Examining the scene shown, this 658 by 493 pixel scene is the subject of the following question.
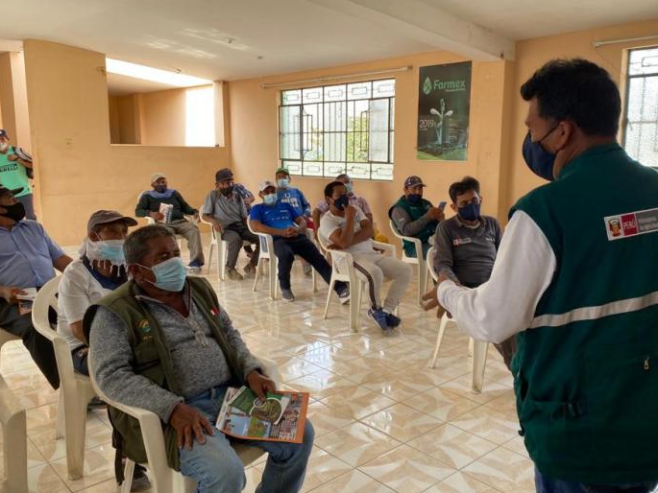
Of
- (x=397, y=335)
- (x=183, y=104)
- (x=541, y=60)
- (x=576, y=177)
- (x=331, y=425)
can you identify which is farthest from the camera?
(x=183, y=104)

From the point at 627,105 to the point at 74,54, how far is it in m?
7.06

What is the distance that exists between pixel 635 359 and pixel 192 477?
1.25m

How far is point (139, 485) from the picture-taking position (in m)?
2.22

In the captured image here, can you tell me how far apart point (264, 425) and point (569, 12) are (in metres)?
4.37

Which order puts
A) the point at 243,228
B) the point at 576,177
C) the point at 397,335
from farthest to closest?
the point at 243,228 → the point at 397,335 → the point at 576,177

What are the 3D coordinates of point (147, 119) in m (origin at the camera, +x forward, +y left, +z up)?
(12.37, 3.98, 2.80)

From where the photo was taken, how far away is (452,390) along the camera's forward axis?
10.4 ft

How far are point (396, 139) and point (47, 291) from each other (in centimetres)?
504

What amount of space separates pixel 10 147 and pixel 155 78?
417 cm

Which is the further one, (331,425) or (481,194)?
(481,194)

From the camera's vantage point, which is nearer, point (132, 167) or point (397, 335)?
point (397, 335)

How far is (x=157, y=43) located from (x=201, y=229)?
3277 millimetres

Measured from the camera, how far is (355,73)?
7343 mm

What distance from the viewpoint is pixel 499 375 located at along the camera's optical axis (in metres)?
3.39

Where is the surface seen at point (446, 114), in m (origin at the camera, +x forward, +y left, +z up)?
(6.31, -1.34, 1.51)

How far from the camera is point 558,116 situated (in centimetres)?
108

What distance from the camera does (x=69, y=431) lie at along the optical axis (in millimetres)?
2308

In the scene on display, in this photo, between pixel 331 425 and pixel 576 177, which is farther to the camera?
pixel 331 425

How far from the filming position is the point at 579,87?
1.05 m

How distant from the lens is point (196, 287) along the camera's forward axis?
2030 millimetres

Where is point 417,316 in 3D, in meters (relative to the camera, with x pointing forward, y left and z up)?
(4.71, -0.76, -0.59)

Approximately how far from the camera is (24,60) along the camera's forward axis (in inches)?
297
